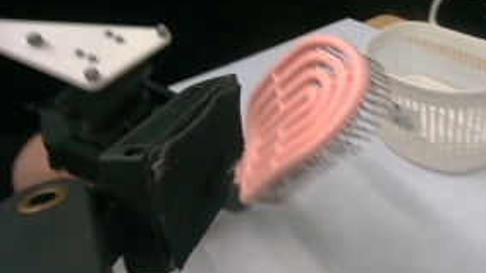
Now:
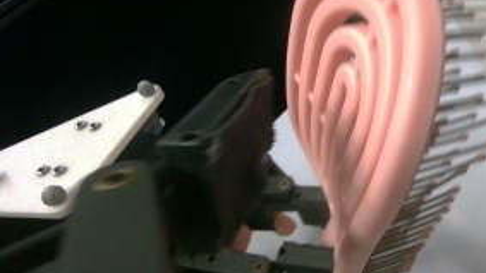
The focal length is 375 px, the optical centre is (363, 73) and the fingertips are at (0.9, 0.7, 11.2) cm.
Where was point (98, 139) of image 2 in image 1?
[121, 51]
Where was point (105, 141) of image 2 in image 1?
[125, 54]
